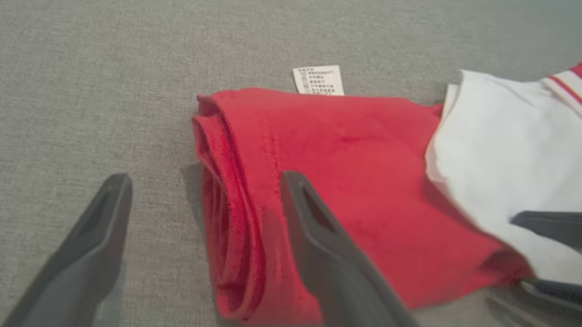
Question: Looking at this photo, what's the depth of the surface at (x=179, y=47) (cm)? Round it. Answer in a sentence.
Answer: The distance between the lens and the surface at (x=179, y=47) is 20cm.

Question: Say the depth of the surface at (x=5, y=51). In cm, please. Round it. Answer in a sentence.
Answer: The camera's distance to the surface at (x=5, y=51) comes out to 17cm.

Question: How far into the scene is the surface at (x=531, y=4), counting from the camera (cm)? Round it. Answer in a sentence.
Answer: The distance between the lens and the surface at (x=531, y=4) is 39cm.

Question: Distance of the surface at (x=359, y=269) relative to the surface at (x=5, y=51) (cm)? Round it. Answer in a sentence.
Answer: In the real scene, the surface at (x=5, y=51) and the surface at (x=359, y=269) are separated by 20cm, point to point.

